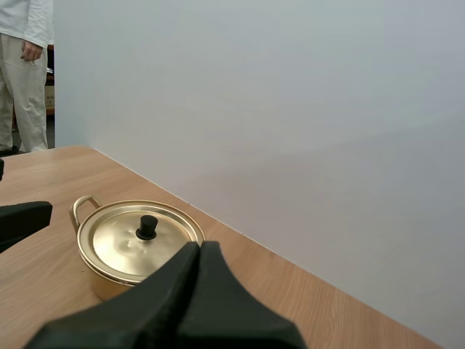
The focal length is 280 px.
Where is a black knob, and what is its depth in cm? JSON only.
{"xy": [146, 233], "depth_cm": 37.2}
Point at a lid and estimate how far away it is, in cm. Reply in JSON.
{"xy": [128, 239], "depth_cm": 36.5}
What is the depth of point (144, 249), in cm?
35.8
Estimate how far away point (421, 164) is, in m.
0.410
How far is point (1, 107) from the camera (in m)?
1.562
